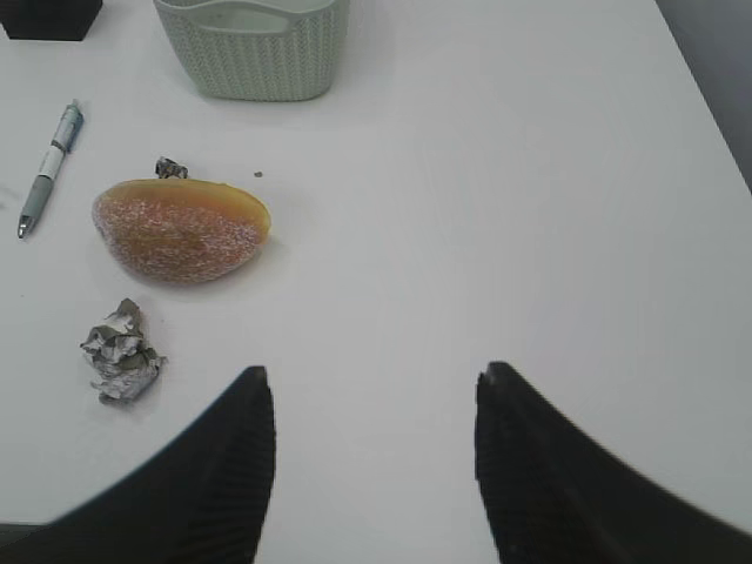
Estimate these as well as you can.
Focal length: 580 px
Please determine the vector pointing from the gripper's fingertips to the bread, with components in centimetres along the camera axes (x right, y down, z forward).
[-12.3, -4.4, 22.9]

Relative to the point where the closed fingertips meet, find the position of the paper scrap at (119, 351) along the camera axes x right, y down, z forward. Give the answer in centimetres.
[-15.1, 2.8, 22.1]

